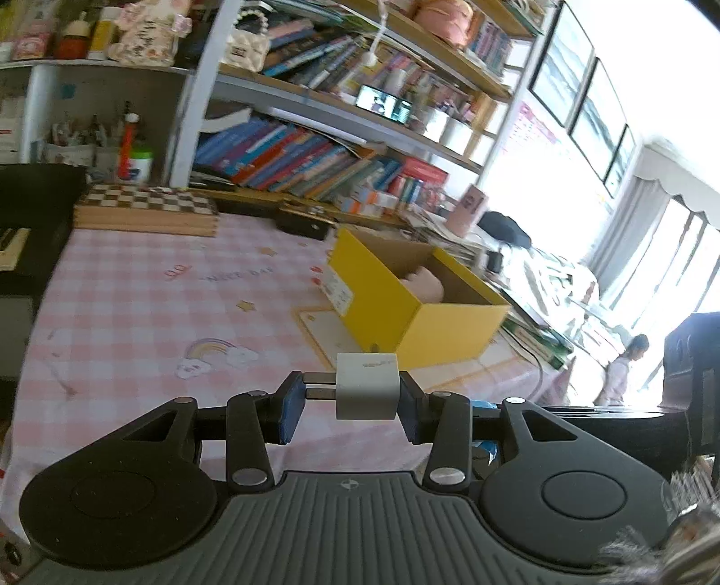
Depth of the surface at column 437, row 74 from the viewer?

834 mm.

How much farther than the surface at column 104, row 162 is the surface at column 526, row 43 from the camera?

216 mm.

distance camera the surface at column 410, row 156

1034 mm.

What's the z-distance of the surface at column 164, row 451 from the camera?

63 mm.

Find the difference in distance from the camera, the surface at column 562, row 57 versus the surface at column 381, row 23.

596 mm.

Please give distance of the surface at column 526, row 43 from the surface at column 410, row 156.

692 mm.

I want to know how far the surface at column 381, row 23 is from the surface at column 104, row 162.

759 mm.

